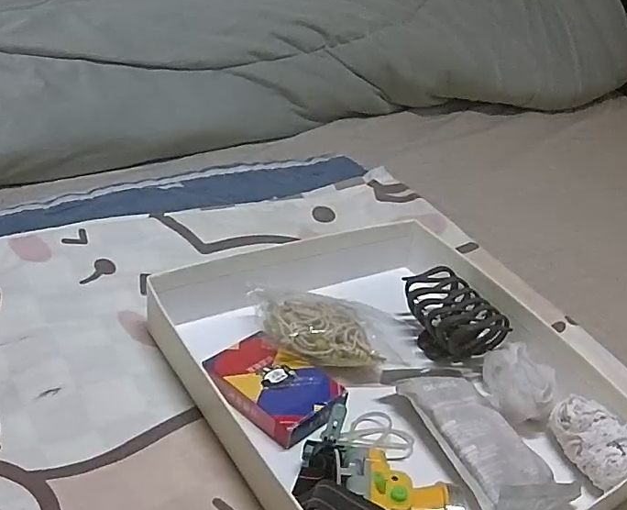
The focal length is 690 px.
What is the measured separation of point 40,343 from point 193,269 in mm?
131

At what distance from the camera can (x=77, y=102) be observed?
745 mm

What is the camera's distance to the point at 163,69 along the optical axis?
81.5cm

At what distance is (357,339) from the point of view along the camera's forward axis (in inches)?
19.78

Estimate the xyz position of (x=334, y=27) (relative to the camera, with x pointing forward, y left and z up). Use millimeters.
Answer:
(941, -40, 322)

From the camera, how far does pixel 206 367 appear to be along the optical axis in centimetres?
47.9

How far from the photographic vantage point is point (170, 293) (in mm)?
521

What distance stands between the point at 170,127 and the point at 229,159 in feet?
0.267

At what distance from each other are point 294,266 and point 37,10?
0.508m

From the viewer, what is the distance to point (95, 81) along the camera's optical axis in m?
0.765

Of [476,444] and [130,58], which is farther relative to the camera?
[130,58]

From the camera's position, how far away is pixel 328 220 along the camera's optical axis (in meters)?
0.709

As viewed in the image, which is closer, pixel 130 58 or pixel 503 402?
pixel 503 402

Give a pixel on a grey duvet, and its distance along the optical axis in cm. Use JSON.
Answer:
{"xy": [70, 57], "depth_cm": 76.8}

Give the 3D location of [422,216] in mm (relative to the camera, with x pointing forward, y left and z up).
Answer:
(709, -114, 41)

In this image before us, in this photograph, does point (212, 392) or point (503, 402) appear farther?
point (503, 402)

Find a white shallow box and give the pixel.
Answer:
(175, 323)

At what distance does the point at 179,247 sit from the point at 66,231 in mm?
103

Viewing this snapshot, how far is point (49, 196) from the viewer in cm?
68.9
